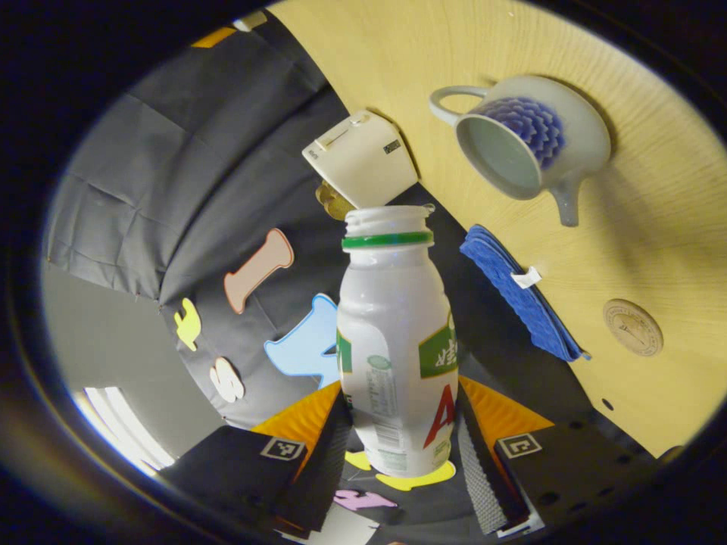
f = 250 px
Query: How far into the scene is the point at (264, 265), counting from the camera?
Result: 57.4 cm.
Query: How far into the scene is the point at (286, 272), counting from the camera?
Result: 57.2 cm.
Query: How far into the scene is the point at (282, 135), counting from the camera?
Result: 43.8 cm.
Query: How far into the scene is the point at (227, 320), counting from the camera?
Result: 64.6 cm.
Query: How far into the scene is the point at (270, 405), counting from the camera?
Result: 65.8 cm.
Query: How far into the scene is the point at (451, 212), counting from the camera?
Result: 49.7 cm.
